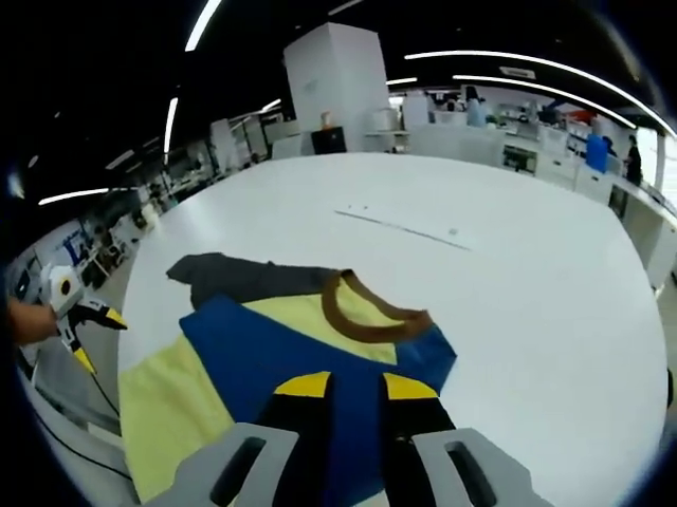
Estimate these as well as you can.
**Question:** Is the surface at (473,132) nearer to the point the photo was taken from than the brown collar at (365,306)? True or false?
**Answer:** false

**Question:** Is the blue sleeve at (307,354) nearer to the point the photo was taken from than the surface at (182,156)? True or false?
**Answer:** true

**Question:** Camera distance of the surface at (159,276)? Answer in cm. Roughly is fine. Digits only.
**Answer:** 43

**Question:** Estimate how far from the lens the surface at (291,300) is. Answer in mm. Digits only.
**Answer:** 276

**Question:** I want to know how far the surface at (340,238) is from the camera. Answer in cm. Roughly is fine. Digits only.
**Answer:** 39

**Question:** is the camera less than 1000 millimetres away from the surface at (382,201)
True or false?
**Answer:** true

